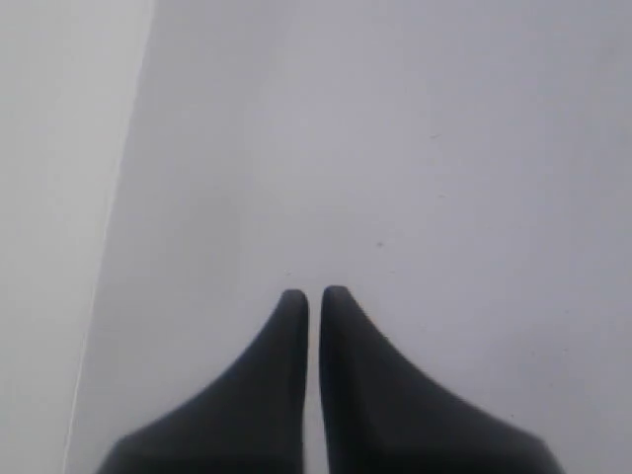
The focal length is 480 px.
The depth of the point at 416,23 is 575mm.
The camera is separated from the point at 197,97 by 591mm.
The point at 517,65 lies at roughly 567mm from the camera.
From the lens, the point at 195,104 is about 590mm away.
